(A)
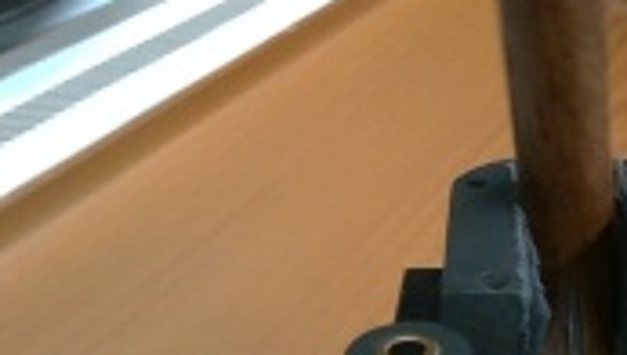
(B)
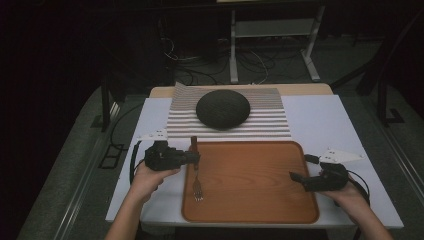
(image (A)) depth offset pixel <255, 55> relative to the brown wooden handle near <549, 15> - 0.216 meters.
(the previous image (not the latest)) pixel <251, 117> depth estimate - 0.282 meters.
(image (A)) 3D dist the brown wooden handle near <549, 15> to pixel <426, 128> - 0.222 meters.
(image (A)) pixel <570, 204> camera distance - 0.086 meters.
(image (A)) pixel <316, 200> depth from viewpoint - 0.262 meters.
